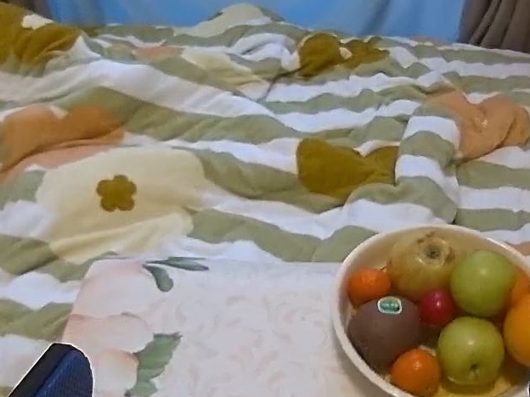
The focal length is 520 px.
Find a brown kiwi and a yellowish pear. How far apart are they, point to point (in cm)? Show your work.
Brown kiwi: pixel (383, 332), depth ≈ 38.5 cm
Yellowish pear: pixel (424, 261), depth ≈ 42.1 cm
Gap in the image plane ≈ 6.2 cm
Depth gap = 42.1 - 38.5 = 3.6 cm
Distance = √(gap in the image plane² + depth gap²) = √(6.2² + 3.6²) = 7.2 cm
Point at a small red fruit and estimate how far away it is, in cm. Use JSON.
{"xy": [436, 308], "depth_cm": 39.4}
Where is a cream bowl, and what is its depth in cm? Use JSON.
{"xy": [366, 371], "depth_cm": 36.7}
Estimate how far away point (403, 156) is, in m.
0.876
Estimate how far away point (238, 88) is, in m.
1.095
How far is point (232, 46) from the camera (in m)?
1.226
